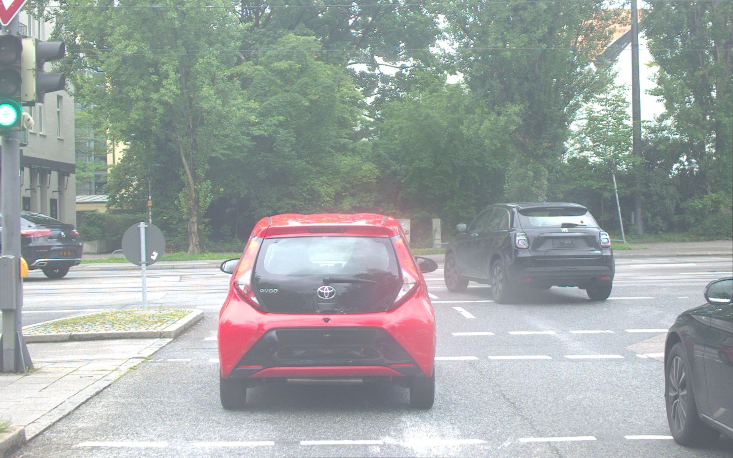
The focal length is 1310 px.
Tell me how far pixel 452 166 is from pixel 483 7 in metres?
10.3

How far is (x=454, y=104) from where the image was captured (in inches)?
2065

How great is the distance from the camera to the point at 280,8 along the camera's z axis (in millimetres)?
69510

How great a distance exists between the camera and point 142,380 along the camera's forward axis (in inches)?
454

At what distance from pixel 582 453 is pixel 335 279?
9.00 ft

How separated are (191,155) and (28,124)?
472 inches

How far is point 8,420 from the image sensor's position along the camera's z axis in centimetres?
932

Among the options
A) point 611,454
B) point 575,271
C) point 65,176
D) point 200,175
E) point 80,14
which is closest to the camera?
point 611,454

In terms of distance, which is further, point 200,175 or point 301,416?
point 200,175

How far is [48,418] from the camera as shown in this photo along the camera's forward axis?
30.7ft

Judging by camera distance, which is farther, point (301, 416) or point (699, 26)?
point (699, 26)

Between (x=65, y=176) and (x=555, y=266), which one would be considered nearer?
(x=555, y=266)

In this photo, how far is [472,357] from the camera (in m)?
13.4

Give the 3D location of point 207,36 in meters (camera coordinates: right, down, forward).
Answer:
(-4.96, -5.91, 41.46)

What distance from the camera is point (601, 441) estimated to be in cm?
864

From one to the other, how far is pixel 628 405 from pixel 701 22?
42.7 metres

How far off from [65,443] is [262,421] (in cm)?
150

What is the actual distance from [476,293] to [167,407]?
12.5 meters

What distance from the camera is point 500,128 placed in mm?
41505

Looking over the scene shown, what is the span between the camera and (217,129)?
43828 millimetres

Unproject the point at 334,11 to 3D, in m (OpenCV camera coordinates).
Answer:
(-1.42, -10.05, 62.04)

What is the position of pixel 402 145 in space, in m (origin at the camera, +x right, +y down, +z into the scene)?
(1.49, -3.02, 50.46)

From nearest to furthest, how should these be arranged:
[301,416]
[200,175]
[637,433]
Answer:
[637,433] → [301,416] → [200,175]
